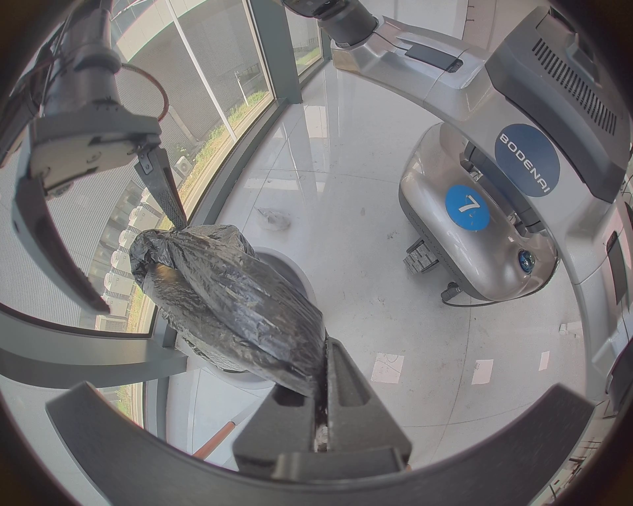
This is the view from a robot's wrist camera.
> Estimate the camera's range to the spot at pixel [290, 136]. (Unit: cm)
74.7 centimetres
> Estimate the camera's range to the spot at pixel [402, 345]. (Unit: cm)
40.3 centimetres
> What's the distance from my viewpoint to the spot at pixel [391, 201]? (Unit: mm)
556 millimetres
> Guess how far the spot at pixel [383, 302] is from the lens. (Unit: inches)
17.7 inches
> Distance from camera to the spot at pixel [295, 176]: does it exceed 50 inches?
no
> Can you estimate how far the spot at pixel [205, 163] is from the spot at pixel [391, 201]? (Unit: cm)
74.4 centimetres
